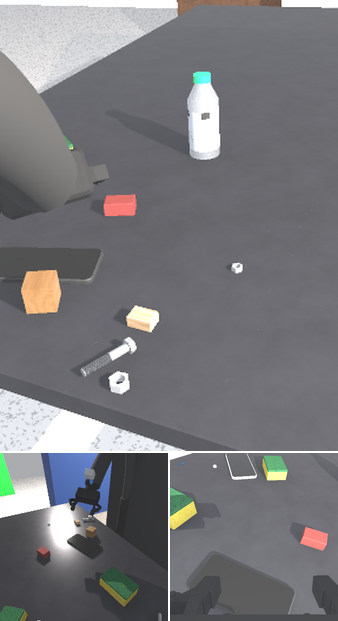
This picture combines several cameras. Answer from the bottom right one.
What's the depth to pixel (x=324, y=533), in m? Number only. 0.312
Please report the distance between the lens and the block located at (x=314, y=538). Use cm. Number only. 30.2
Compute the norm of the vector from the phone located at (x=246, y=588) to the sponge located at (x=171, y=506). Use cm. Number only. 20.8
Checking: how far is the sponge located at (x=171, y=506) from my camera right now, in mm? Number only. 315
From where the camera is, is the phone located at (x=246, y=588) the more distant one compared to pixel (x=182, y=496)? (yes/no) no
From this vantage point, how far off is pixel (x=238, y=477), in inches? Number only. 17.7
